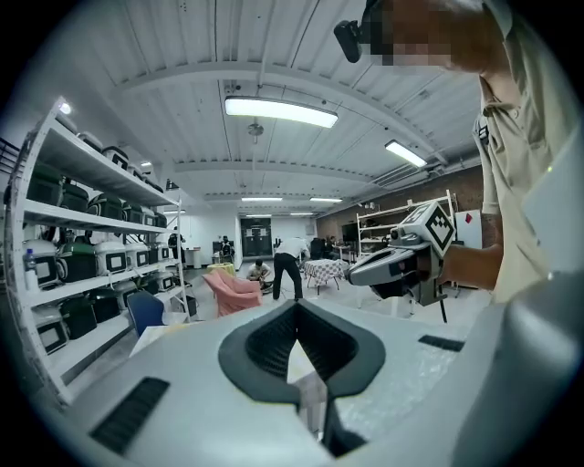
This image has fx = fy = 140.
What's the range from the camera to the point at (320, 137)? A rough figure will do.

Looks like 208 centimetres.

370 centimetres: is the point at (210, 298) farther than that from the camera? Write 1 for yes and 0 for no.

0

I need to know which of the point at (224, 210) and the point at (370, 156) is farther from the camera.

The point at (224, 210) is further.

